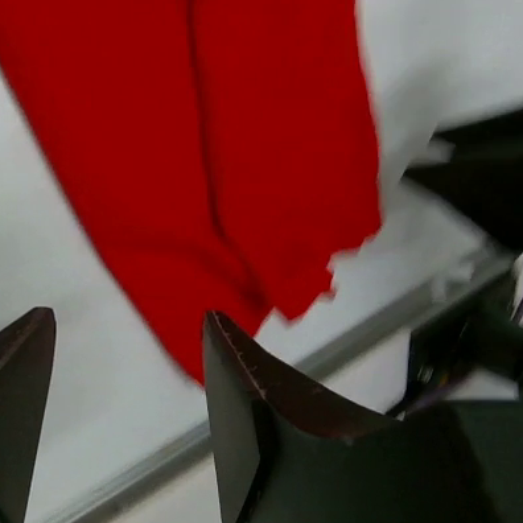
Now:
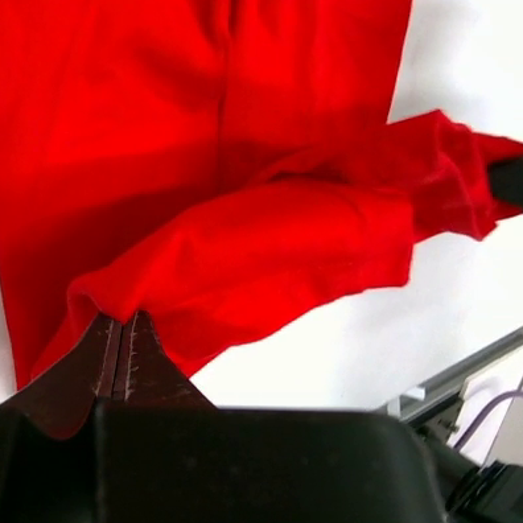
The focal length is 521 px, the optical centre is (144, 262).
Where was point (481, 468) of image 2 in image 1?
out of view
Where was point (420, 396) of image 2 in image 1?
[466, 280]
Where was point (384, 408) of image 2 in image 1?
[426, 289]
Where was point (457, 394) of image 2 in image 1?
[508, 273]
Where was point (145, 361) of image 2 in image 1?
on the gripper
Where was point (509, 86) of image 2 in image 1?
out of view
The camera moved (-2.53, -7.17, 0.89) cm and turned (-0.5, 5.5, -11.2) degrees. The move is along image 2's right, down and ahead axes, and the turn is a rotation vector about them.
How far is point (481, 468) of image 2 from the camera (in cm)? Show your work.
In image 1: out of view, so can't triangulate
Depth ≈ 49.0 cm
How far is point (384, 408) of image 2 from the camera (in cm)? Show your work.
In image 1: (426, 289)
Lens distortion: small
Corrected for the turn = (426, 289) rotated by (0.5, -5.5, 11.2) degrees = (355, 330)
Parallax in y = 330 - 408 = -78 px
Pixels from centre = 330 - 262 = 68 px
Depth = (focal length * move down - pixels from centre * move ahead) / parallax = (521 * (-7.17) - 68 * 0.89) / (-78) = (-3735.57 - 60.52) / (-78) = -3796.09 / (-78) = 48.7 cm
